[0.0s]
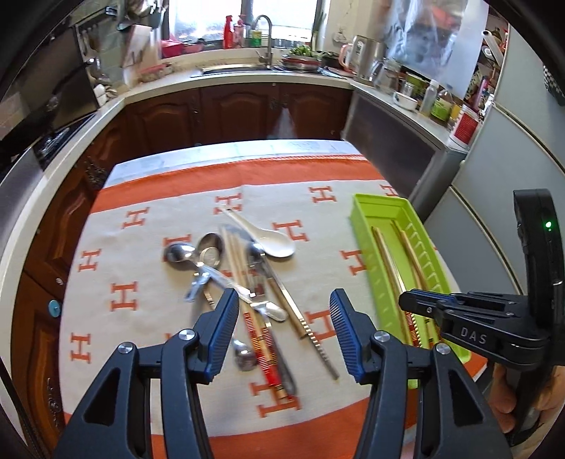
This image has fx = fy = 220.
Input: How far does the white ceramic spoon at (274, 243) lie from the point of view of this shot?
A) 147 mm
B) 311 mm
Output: B
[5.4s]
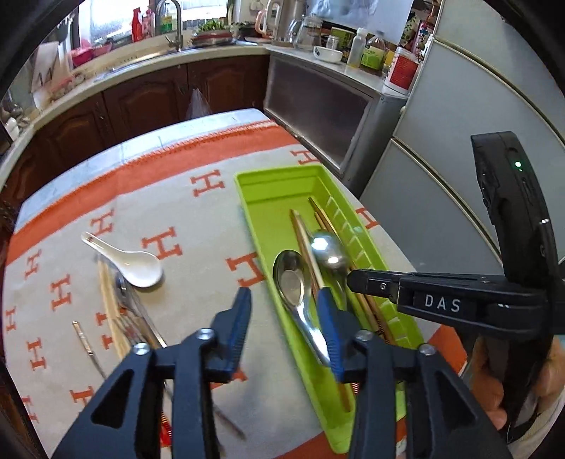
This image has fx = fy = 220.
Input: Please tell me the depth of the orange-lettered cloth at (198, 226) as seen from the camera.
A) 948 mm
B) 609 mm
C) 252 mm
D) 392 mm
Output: C
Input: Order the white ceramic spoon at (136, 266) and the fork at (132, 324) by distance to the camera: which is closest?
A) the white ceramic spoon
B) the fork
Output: B
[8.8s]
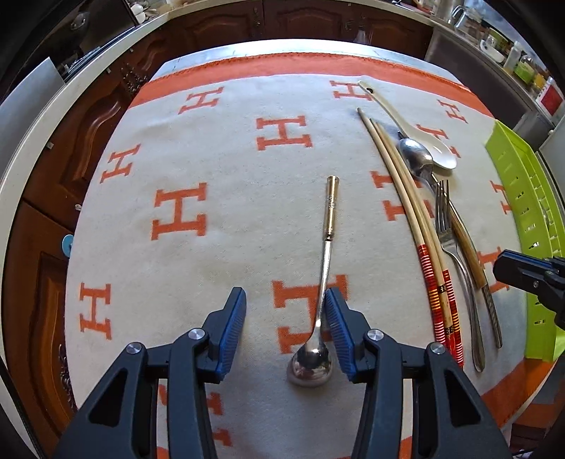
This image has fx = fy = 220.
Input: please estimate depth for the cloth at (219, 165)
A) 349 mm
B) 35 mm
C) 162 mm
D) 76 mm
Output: C
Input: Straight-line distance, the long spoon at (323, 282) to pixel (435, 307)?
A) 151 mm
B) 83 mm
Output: B
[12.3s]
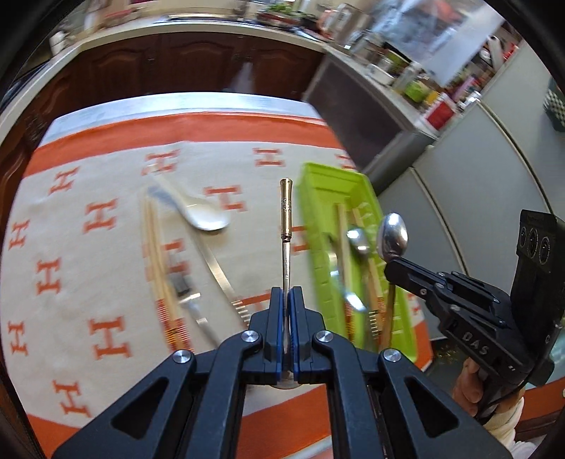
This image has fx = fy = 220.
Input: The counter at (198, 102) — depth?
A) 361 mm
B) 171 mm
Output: A
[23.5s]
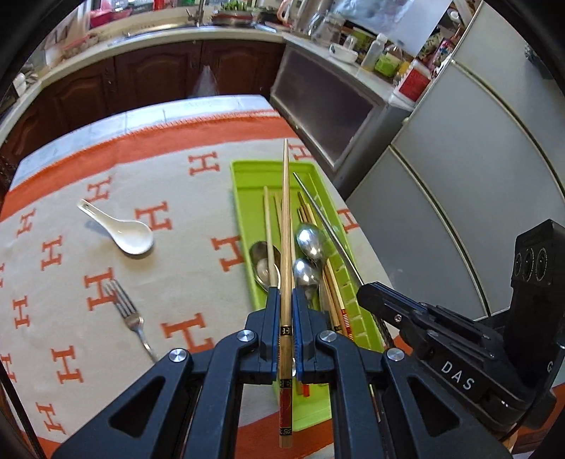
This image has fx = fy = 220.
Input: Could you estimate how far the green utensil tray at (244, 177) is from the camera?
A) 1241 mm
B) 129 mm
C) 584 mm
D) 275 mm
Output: D
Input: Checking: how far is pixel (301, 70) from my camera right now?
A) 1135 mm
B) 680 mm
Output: B
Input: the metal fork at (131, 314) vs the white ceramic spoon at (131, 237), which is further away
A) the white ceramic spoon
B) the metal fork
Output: A
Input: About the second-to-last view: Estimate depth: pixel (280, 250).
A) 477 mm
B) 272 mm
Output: B
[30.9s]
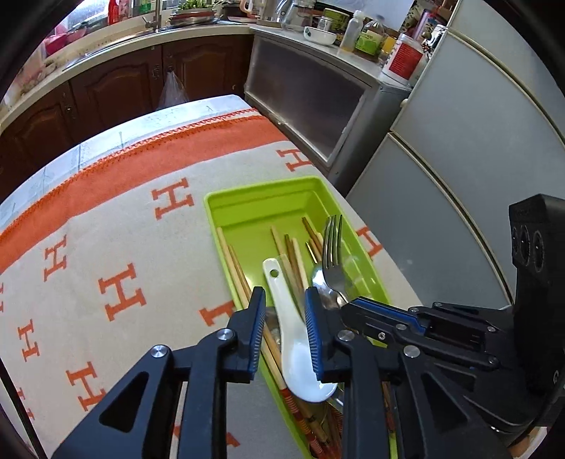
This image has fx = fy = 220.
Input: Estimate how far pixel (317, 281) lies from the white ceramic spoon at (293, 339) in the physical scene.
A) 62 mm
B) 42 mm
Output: A
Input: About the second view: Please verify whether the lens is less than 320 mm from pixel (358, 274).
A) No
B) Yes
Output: B
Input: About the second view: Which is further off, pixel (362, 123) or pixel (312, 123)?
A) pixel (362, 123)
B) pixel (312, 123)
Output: B
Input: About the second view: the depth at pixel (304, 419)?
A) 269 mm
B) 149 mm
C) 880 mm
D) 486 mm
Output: B
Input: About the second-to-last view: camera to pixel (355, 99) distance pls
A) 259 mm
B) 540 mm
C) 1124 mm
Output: B
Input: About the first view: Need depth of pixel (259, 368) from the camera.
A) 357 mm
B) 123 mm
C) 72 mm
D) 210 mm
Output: D
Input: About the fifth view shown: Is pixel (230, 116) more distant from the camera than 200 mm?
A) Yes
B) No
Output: A
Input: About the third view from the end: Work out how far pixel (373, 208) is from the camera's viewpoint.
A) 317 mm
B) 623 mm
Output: A
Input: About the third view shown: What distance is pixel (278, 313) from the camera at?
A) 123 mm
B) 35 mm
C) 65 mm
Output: A
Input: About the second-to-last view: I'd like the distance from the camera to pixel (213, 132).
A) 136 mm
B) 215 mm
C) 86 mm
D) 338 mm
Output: D
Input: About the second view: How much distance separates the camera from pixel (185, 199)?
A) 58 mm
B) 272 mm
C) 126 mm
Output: B
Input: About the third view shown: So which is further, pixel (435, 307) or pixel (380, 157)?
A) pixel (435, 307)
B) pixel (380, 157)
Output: B
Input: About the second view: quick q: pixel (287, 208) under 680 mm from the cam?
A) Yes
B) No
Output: A
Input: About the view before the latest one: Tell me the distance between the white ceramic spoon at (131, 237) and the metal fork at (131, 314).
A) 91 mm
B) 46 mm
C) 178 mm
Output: A
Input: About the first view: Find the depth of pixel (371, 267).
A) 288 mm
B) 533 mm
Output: A
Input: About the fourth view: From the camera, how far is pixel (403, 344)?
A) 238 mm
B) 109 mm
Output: A
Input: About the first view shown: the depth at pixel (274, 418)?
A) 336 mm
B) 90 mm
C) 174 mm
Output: C
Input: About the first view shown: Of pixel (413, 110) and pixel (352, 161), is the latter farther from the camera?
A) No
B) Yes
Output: A
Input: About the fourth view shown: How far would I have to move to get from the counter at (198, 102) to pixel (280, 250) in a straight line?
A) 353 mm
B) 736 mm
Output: A
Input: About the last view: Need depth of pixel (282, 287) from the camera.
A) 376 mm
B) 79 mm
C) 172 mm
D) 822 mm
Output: C
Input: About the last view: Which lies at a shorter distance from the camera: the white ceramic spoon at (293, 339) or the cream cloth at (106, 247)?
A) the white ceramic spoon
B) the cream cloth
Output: A
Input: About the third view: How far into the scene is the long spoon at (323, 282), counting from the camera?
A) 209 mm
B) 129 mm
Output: B
